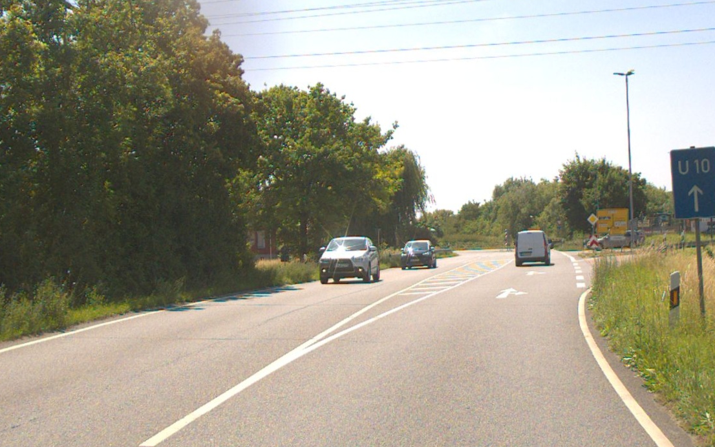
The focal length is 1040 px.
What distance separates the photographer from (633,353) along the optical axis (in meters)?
12.0

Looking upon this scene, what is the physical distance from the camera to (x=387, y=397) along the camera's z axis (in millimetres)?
9698

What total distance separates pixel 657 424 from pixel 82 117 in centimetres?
1827

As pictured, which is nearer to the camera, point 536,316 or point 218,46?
point 536,316

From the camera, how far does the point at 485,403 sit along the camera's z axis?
9.37 meters

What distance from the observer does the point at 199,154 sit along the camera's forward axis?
1302 inches

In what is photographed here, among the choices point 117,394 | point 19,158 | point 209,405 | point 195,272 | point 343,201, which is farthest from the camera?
point 343,201

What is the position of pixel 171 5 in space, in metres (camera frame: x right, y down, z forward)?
(-5.71, -6.38, 32.45)

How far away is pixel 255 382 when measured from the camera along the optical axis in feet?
35.4

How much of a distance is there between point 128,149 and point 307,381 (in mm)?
16409

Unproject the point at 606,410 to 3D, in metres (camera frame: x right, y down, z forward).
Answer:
(2.19, 1.57, 9.09)

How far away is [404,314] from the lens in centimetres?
2008

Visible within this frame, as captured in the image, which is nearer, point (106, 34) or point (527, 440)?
point (527, 440)

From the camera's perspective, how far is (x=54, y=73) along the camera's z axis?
21.7 meters

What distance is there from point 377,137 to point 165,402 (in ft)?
205

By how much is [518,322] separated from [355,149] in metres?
54.3

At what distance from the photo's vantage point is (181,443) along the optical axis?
7.68 meters

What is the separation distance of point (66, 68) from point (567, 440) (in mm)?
17870

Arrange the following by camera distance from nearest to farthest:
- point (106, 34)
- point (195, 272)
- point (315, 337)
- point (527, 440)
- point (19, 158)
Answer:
point (527, 440) → point (315, 337) → point (19, 158) → point (106, 34) → point (195, 272)

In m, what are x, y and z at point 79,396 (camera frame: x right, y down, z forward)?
(-2.61, 1.54, 9.92)

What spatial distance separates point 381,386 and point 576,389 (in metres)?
1.94

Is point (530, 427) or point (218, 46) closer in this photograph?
point (530, 427)

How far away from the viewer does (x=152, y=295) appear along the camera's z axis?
22674 millimetres
